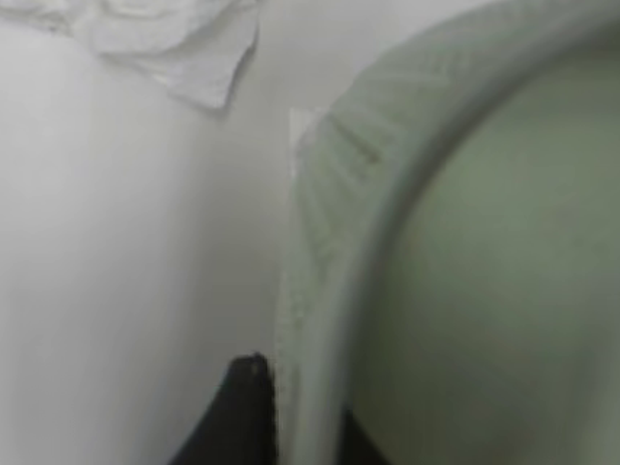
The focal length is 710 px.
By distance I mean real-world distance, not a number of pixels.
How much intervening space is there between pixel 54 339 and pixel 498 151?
120 mm

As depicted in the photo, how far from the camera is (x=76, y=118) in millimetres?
171

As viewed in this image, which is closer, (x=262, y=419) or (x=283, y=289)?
(x=262, y=419)

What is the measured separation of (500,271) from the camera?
164 mm

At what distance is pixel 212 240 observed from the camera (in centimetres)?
18.5

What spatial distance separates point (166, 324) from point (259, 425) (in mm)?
99

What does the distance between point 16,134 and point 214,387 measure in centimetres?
8.4

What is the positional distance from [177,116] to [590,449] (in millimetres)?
129

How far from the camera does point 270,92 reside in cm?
17.7

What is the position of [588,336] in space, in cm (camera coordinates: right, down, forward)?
(6.5, 2.4, 17.2)

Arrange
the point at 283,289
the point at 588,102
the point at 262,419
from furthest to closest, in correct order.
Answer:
the point at 283,289 > the point at 588,102 > the point at 262,419

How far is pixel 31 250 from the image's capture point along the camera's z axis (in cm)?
17.7

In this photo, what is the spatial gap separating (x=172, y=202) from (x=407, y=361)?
70mm

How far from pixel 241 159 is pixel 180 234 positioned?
0.083 feet

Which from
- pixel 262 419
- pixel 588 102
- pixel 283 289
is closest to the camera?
pixel 262 419

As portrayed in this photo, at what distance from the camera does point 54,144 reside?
172mm

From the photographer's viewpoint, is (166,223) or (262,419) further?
(166,223)

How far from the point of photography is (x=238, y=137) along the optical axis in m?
0.179

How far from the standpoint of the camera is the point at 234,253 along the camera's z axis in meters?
0.187

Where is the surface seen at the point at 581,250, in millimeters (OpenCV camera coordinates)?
(61, 4, 167)

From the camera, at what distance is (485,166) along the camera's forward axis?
15.9cm

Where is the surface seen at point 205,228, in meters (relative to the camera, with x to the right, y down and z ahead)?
(-0.027, -0.001, 0.184)
